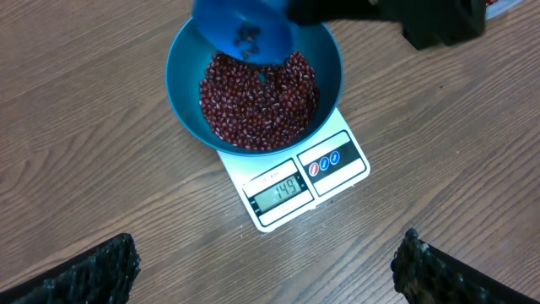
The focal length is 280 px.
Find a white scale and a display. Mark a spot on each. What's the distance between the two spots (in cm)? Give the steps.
White scale: at (288, 181), depth ≈ 32.1 cm
Display: at (276, 194), depth ≈ 31.8 cm
Difference across the image ≈ 2.1 cm
Depth difference = 32.1 - 31.8 = 0.3 cm
Straight-line distance = √(difference across the image² + depth difference²) = √(2.1² + 0.3²) = 2.1 cm
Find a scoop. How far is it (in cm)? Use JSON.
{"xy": [246, 26], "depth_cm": 22.5}
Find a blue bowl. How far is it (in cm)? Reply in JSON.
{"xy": [191, 51], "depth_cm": 28.8}
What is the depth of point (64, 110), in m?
0.357
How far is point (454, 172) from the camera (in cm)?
34.1
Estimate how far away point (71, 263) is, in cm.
7.0
